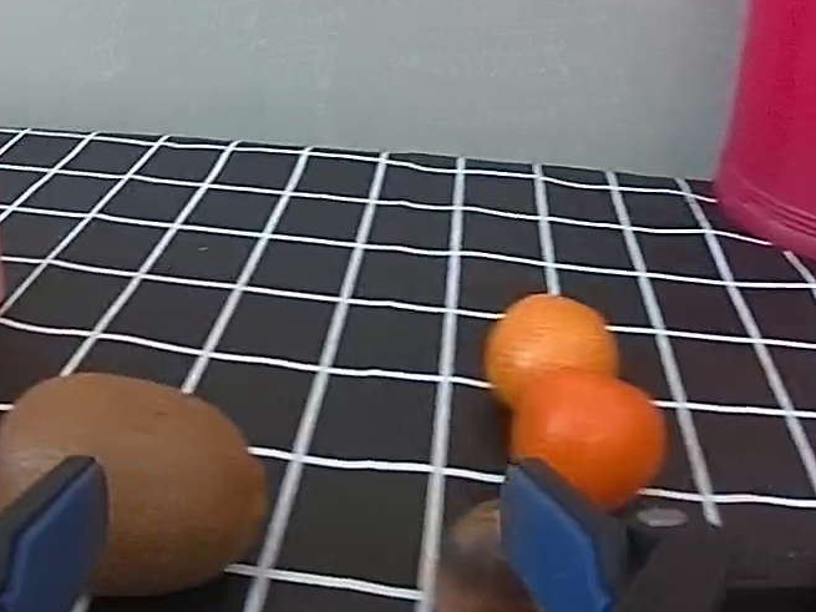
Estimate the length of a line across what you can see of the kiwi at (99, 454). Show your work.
Physical size ≈ 5.7 cm
Endpoints: (26, 393), (230, 562)
Size in the image = sqrt((230 - 26)^2 + (562 - 393)^2) = 265 px
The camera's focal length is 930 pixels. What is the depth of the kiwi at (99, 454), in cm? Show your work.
Depth = focal length * physical size / size in the image = 930 * 5.7 / 265 = 20.0 cm
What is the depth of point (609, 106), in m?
0.474
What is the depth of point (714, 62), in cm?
45.5
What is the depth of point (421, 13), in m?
0.473
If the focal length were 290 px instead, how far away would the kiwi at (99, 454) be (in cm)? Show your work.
Depth = focal length * physical size / size in the image = 290 * 5.7 / 265 = 6.2 cm
